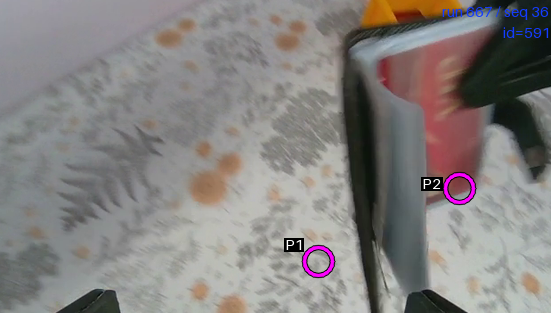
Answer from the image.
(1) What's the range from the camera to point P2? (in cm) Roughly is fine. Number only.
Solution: 20
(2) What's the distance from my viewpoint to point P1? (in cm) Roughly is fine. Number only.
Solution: 42
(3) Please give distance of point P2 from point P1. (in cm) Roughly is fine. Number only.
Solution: 24
